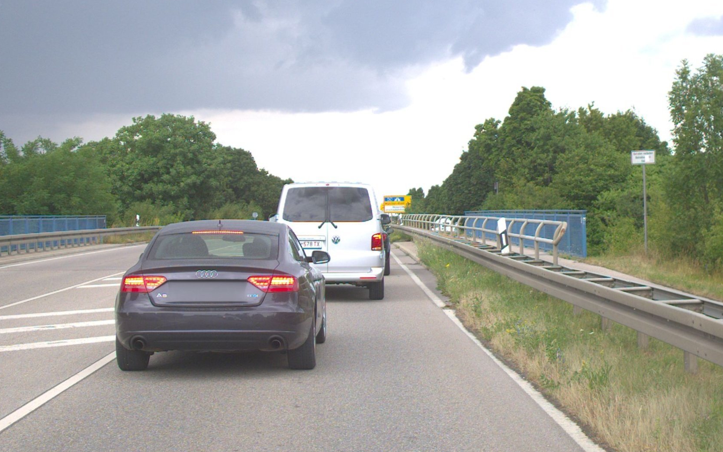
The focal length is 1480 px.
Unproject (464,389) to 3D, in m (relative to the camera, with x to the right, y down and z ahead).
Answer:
(0.85, 1.34, 12.25)

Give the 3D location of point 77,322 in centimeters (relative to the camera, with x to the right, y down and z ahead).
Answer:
(-376, 127, 1968)

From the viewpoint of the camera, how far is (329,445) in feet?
31.0

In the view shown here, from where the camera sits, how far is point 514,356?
582 inches

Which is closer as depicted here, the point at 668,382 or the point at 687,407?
the point at 687,407

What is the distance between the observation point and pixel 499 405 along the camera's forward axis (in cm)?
1139

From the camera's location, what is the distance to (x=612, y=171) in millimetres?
68402

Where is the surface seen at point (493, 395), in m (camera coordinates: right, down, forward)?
(1.07, 1.35, 11.92)

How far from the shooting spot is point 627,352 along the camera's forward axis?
1308 cm

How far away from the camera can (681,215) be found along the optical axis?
119ft

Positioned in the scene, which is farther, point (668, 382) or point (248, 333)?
point (248, 333)

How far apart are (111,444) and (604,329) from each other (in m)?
7.40

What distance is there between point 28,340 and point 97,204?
5008cm

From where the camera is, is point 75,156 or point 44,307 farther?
point 75,156

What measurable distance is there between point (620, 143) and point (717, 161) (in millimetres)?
40610

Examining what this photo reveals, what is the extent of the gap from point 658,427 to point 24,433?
13.9 ft

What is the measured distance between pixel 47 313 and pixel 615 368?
11.3 meters

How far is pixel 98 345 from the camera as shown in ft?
53.9

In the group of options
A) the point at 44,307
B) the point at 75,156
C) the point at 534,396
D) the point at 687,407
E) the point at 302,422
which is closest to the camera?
the point at 687,407

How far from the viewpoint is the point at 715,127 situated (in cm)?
3267

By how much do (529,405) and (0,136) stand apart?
194ft

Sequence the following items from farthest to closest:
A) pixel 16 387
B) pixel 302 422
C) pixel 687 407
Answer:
pixel 16 387, pixel 302 422, pixel 687 407

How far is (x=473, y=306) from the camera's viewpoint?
21.7 m
